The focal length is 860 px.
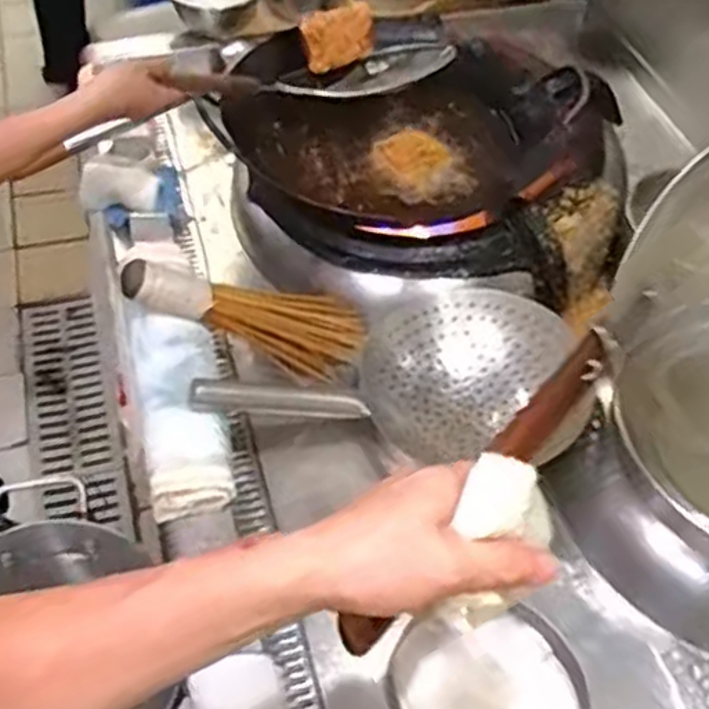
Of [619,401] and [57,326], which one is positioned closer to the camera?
[619,401]

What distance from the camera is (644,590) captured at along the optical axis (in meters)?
0.96

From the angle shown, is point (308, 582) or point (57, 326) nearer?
point (308, 582)

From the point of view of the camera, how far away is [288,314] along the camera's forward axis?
102.1 cm

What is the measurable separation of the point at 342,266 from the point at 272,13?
0.56 m

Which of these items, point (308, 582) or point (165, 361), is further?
point (165, 361)

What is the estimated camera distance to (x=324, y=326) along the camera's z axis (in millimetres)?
1036

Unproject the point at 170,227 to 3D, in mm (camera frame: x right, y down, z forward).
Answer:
(-241, -167, 1100)

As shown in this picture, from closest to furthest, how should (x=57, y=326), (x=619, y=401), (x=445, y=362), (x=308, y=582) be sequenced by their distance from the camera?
(x=308, y=582), (x=619, y=401), (x=445, y=362), (x=57, y=326)

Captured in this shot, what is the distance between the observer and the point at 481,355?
107.0 cm

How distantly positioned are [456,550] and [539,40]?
1170 millimetres

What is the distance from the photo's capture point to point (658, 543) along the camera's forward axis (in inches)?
38.00

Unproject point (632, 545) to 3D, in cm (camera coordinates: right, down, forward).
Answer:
(29.0, 20.1, 97.2)

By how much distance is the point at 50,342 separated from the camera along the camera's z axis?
192.5 centimetres

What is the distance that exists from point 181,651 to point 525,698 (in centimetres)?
52.2

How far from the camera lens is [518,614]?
37.18 inches

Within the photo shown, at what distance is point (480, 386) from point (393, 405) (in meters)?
0.11

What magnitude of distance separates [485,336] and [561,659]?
0.37m

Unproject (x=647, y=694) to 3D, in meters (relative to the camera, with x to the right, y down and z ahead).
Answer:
(0.280, 0.329, 0.898)

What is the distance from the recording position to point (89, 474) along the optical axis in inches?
69.03

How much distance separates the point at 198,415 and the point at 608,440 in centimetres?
44.2

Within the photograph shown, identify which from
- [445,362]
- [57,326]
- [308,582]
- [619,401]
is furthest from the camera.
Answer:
[57,326]

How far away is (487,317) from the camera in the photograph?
1.08 m
